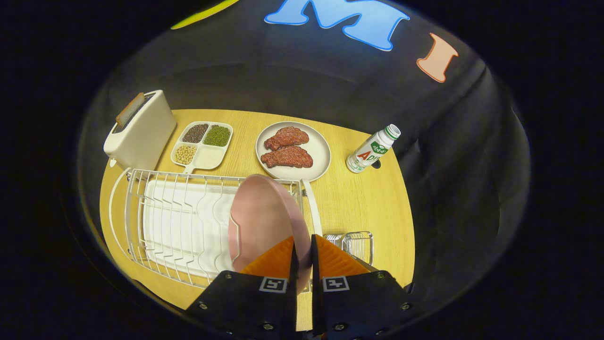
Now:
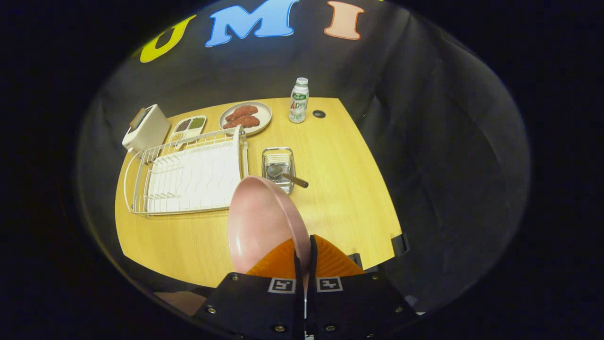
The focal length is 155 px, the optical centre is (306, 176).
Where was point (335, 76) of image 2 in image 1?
[399, 115]
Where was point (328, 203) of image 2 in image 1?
hidden
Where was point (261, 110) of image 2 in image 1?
[314, 142]
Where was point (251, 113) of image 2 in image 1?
[300, 143]
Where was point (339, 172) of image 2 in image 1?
[388, 241]
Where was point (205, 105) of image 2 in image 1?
[232, 106]
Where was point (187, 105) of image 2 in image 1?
[206, 99]
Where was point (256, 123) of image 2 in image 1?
[309, 163]
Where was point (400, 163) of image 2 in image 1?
[421, 216]
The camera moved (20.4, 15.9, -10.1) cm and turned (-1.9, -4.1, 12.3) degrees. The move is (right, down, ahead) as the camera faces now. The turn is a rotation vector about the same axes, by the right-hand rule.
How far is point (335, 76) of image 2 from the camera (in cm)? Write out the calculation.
Match in image 1: (399, 115)
Lens distortion: too large to triangulate
Depth ≈ 57.5 cm
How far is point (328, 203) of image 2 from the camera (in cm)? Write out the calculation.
Match in image 1: hidden, so can't triangulate
Depth ≈ 40.0 cm
